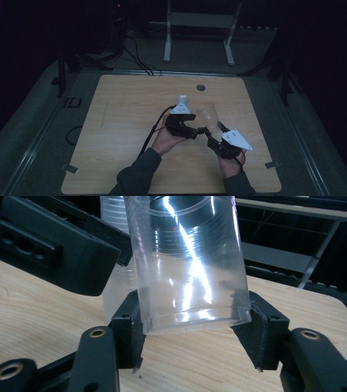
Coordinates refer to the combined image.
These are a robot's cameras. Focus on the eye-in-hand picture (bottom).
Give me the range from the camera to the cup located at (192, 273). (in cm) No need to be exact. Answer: roughly 7 centimeters
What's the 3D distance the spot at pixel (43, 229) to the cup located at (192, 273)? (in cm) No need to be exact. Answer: roughly 6 centimeters
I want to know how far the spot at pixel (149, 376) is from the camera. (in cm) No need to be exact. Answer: roughly 21 centimeters
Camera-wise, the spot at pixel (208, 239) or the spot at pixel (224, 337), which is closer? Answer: the spot at pixel (208, 239)
